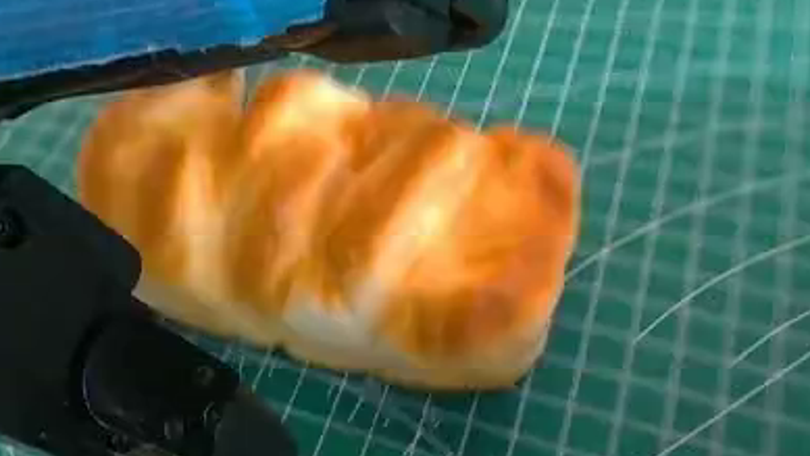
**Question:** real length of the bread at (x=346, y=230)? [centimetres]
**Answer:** 10.5 centimetres.

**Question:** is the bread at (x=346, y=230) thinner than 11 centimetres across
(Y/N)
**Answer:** Y

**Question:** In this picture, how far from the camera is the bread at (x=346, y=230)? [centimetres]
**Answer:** It's 15.7 centimetres away.

